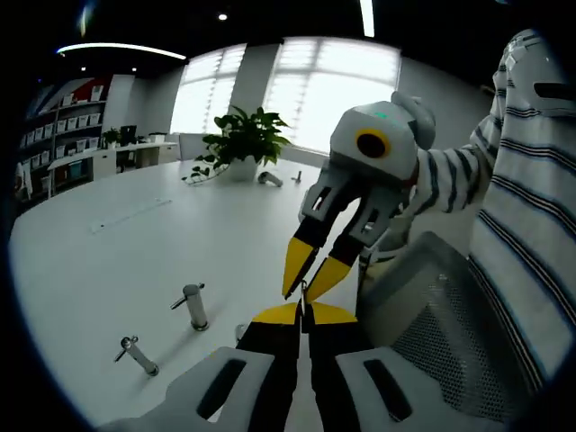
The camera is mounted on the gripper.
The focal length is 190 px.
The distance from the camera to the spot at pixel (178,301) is 15.3 cm.
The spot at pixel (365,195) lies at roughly 16.7 cm from the camera.
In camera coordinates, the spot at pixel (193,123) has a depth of 287.3 cm.
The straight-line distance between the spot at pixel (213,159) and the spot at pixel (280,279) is 63.4 cm.
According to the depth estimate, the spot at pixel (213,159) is 71.8 cm from the camera.
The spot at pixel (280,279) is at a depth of 31.4 cm.
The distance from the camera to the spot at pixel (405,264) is 25.4 cm.
